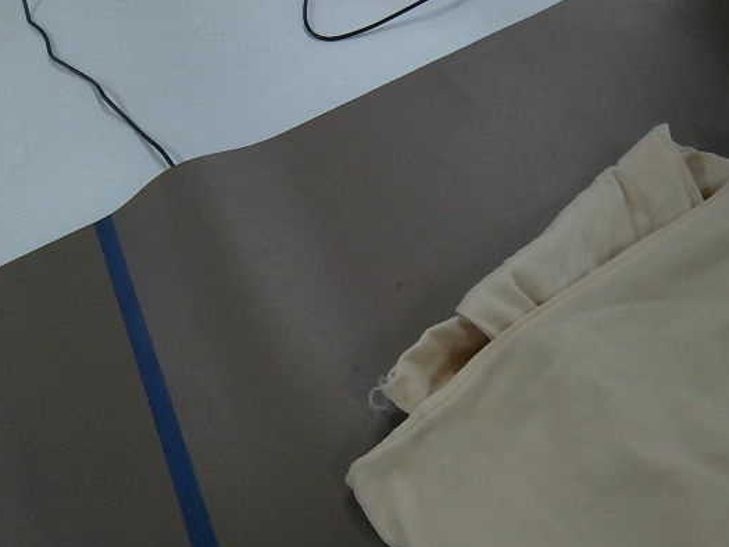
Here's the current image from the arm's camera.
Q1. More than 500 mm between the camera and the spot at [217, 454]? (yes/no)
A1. no

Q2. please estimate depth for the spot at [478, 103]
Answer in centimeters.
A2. 34.4 cm

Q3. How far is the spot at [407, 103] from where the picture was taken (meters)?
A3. 0.352 m

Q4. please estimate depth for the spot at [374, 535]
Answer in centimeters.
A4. 24.8 cm

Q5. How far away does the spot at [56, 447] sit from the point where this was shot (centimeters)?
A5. 28.8 cm

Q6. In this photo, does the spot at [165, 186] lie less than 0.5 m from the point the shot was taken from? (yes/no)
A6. yes

